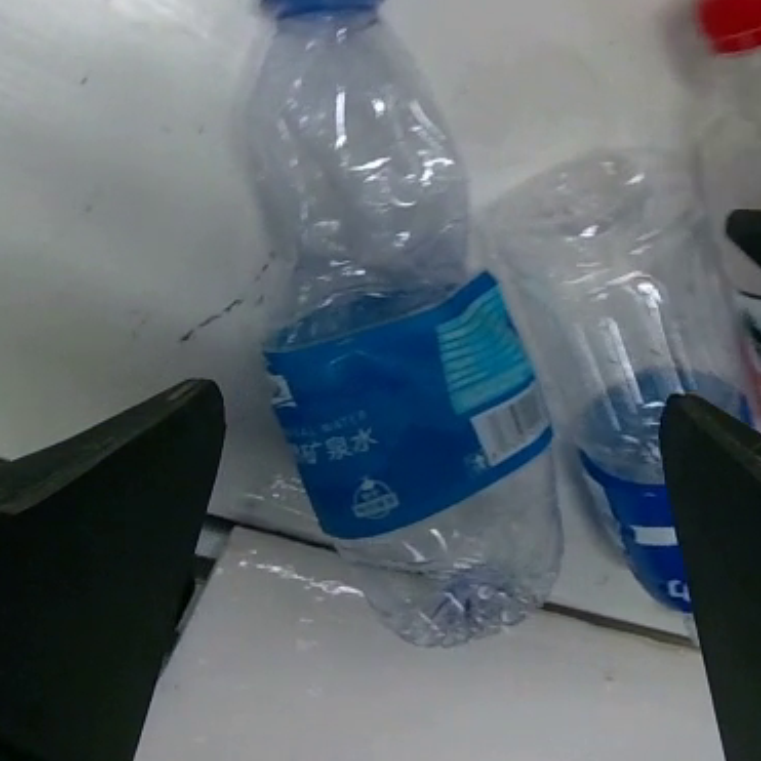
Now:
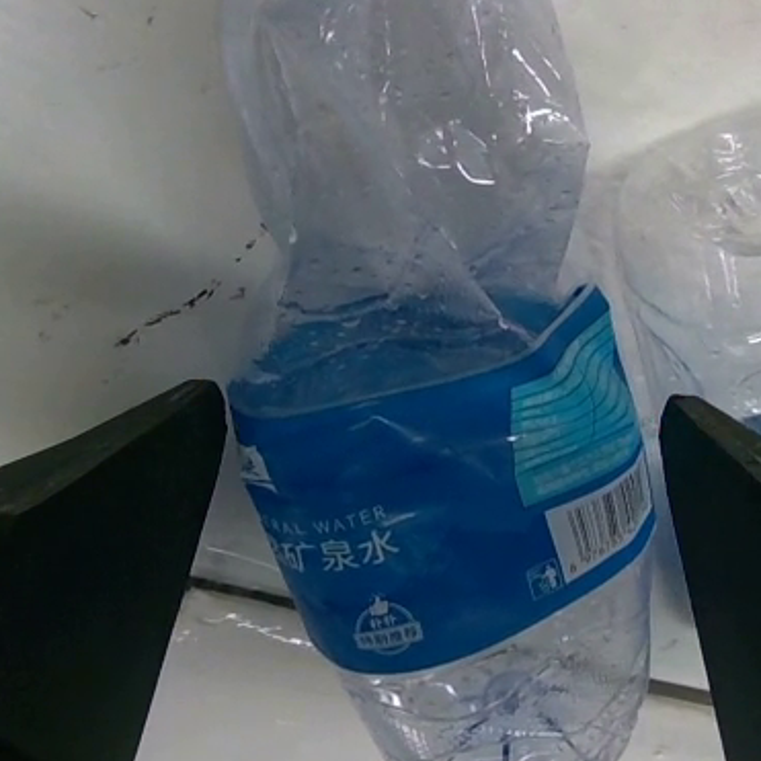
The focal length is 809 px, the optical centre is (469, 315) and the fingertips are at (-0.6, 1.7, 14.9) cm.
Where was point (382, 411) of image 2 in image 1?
[358, 345]
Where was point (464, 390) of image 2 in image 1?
[407, 326]
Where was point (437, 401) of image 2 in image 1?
[391, 334]
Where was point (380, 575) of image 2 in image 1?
[367, 460]
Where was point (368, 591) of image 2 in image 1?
[359, 473]
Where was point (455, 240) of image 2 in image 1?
[394, 240]
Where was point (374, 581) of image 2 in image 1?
[363, 464]
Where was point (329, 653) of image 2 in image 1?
[336, 531]
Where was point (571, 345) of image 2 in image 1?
[474, 301]
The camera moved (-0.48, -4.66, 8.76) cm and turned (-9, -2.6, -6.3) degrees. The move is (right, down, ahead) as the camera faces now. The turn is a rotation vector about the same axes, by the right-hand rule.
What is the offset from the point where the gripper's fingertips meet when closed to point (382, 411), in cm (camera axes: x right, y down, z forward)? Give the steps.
In image 1: (358, 345)
Lens distortion: small
With the camera's turn undone = (358, 345) rotated by (9, 2.6, 6.3) degrees = (399, 207)
Shift in y = 207 - 411 = -204 px
Pixels from centre = 207 - 315 = -108 px
Depth = (focal length * move down - pixels from centre * move ahead) / shift = (809 * (-4.66) - (-108) * 8.76) / (-204) = (-3769.94 - (-946.08)) / (-204) = -2823.86 / (-204) = 13.8 cm
Right of the camera = (x - centre x) * depth / focal length = (382 - 469) * 13.8 / 809 = -1.5 cm
Down from the camera = (y - centre y) * depth / focal length = (411 - 315) * 13.8 / 809 = 1.6 cm
Offset = (right, down, depth) - fingertips = (-1.5, 1.6, 13.8) - (-0.6, 1.7, 14.9) = (-0.9, -0.1, -1.1) cm
Between the fingers? yes
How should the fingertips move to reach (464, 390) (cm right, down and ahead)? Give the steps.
In image 1: (407, 326)
Lens distortion: small
With the camera's turn undone = (407, 326) rotated by (9, 2.6, 6.3) degrees = (450, 194)
Shift in y = 194 - 390 = -196 px
Pixels from centre = 194 - 315 = -121 px
Depth = (focal length * move down - pixels from centre * move ahead) / shift = (809 * (-4.66) - (-121) * 8.76) / (-196) = (-3769.94 - (-1059.96)) / (-196) = -2709.98 / (-196) = 13.8 cm
Right of the camera = (x - centre x) * depth / focal length = (464 - 469) * 13.8 / 809 = -0.1 cm
Down from the camera = (y - centre y) * depth / focal length = (390 - 315) * 13.8 / 809 = 1.3 cm
Offset = (right, down, depth) - fingertips = (-0.1, 1.3, 13.8) - (-0.6, 1.7, 14.9) = (0.5, -0.4, -1.1) cm
Between the fingers? maybe
